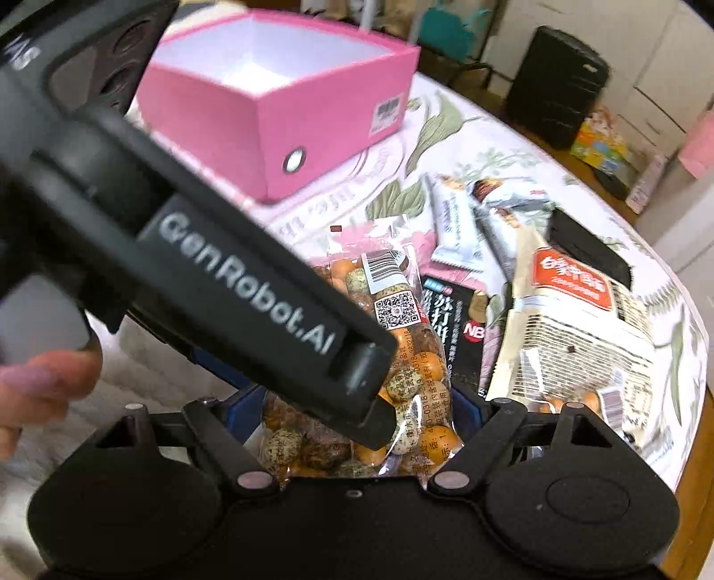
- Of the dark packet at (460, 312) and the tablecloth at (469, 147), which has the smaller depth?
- the dark packet
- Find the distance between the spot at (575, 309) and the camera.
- 0.23 m
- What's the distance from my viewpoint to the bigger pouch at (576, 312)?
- 0.23 m
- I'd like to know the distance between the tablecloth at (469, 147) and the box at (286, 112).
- 0.27 m
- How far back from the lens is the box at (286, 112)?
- 0.22 m
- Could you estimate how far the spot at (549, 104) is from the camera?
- 1.09 m
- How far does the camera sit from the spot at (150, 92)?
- 0.29 m
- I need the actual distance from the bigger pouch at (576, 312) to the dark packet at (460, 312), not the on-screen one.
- 0.10 m
